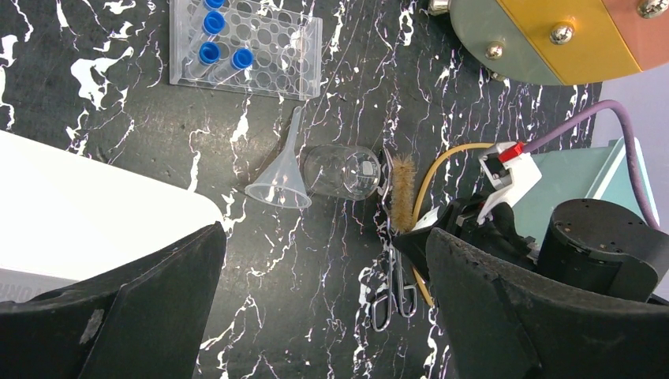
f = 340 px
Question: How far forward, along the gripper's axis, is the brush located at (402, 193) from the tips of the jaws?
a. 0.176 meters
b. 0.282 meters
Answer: a

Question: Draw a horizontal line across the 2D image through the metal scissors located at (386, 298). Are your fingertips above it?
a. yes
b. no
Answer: a

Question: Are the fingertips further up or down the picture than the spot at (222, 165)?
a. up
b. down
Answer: b

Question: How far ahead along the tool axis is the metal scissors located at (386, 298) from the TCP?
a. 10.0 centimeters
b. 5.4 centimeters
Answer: a

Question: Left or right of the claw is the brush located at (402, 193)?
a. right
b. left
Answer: a

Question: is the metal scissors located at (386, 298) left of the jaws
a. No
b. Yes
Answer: a

